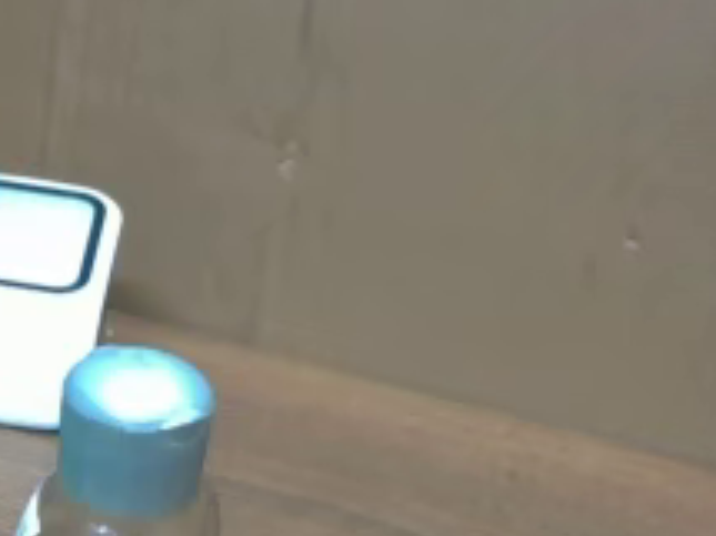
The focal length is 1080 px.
### I'm wondering how far pixel (84, 261) is from pixel (11, 231). I need it in meters.
~0.043 meters

### Say whether pixel (84, 261) is located less than 0.7 meters from the camera that shot this. Write 1 for yes and 0 for no.
1

### Estimate the true distance between pixel (278, 321) and pixel (58, 114). I need it in meters.
~0.181 meters

### whats closer to the camera pixel (11, 231) or pixel (278, 321)
Pixel (11, 231)

### Please tell me the depth of pixel (161, 317) as seen from the camera. I need it in meters.
~0.667 meters

